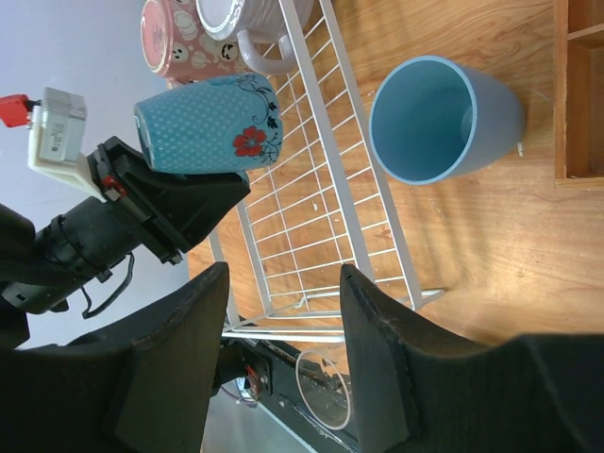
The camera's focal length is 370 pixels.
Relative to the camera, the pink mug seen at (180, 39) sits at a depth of 379 millimetres.
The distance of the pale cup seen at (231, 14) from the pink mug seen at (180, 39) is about 80 millimetres.
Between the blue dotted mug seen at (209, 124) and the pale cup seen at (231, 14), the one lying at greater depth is the pale cup.
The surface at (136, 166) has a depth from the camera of 279 millimetres.
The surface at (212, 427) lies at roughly 918 millimetres from the camera.
